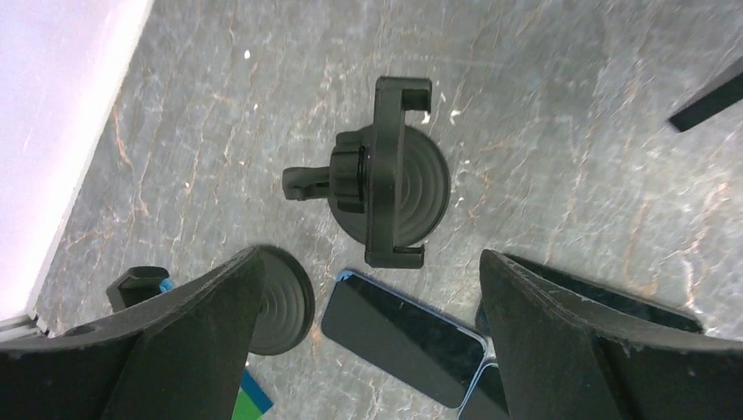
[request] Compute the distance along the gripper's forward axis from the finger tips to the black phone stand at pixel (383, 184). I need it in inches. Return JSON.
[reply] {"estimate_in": 0.8}
